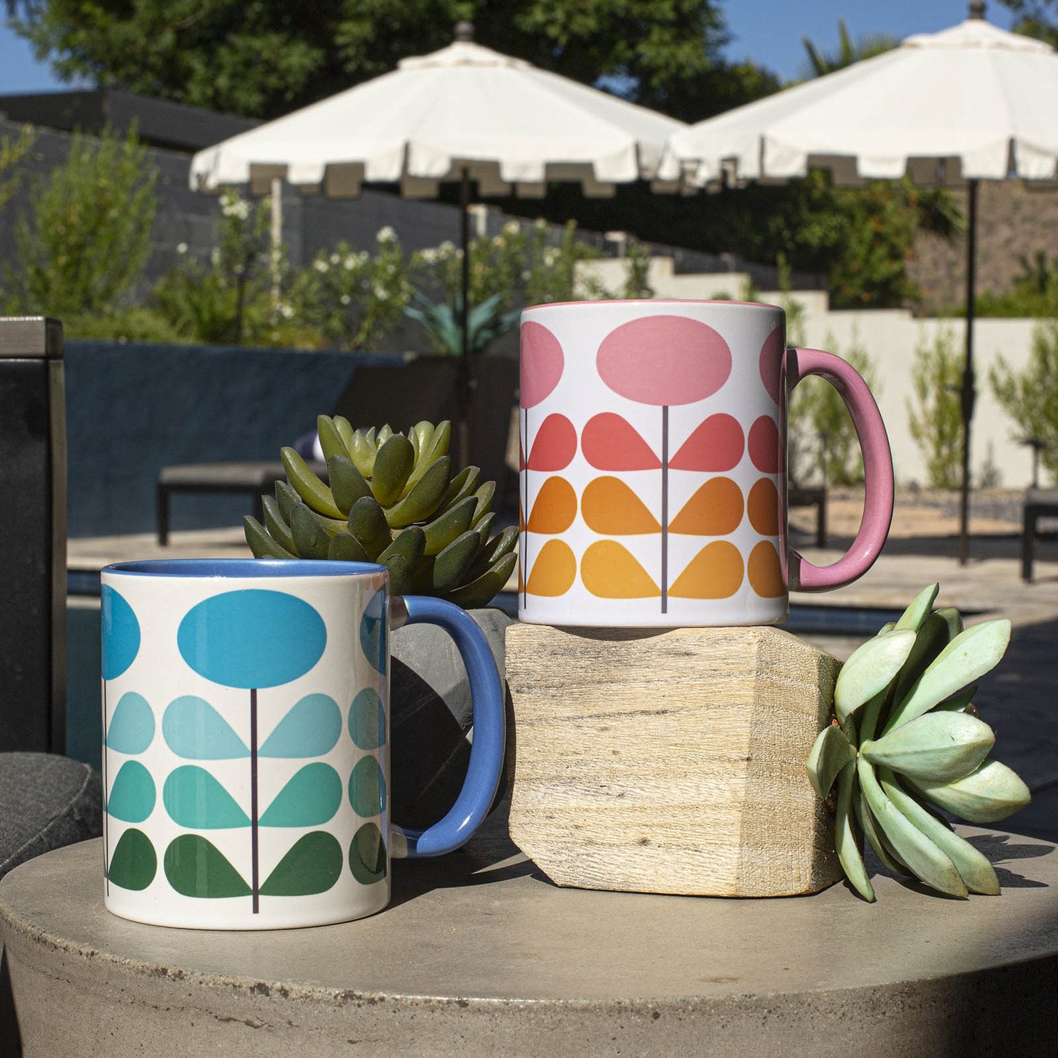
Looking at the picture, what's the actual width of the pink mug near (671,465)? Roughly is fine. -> 120 mm
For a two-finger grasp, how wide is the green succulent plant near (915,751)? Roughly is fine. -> 64 mm
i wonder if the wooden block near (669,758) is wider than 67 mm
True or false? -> true
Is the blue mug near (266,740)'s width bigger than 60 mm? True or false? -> true
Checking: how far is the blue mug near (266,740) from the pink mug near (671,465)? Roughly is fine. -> 152 mm
